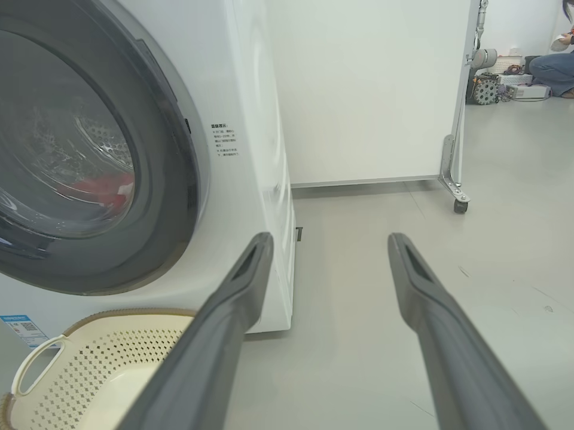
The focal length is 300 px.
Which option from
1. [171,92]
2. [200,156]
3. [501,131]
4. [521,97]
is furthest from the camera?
[521,97]

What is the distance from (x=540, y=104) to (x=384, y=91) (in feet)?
7.678

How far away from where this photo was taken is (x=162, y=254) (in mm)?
440

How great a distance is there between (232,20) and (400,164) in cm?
85.6

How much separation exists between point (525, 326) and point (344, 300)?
1.339 feet

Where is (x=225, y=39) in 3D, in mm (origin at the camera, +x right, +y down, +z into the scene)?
(-70, -202, 357)

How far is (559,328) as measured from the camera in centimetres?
54.5

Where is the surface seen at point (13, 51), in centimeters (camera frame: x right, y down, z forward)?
(-31.7, -19.0, 36.6)

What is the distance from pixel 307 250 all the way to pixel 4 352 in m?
0.782

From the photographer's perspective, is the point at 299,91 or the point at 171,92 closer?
the point at 171,92

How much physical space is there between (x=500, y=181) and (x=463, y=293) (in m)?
0.760

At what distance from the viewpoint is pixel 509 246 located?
801mm

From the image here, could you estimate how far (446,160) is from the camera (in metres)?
1.050

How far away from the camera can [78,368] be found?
53.5cm

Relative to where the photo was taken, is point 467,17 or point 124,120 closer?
point 124,120

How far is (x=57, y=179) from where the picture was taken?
1.769ft

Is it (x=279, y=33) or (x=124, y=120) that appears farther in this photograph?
(x=279, y=33)

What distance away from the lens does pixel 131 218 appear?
0.439 metres

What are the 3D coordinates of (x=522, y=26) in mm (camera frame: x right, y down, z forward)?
(2241, -1819, 2607)

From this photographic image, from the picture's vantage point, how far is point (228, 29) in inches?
13.93

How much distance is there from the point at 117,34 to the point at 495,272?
897mm

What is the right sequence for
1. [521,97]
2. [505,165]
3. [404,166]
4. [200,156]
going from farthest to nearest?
1. [521,97]
2. [505,165]
3. [404,166]
4. [200,156]

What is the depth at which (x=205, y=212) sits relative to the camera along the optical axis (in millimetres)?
469
